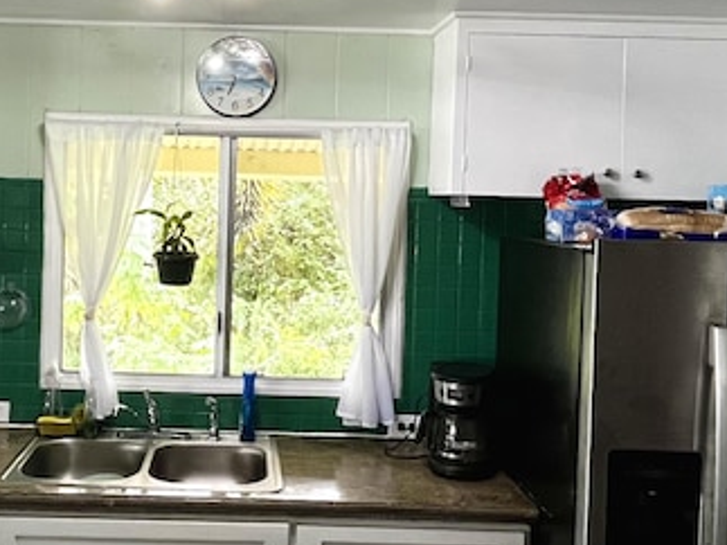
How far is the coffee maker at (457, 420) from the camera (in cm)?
261.1
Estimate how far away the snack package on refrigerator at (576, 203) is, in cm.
245.9
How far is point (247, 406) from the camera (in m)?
2.936
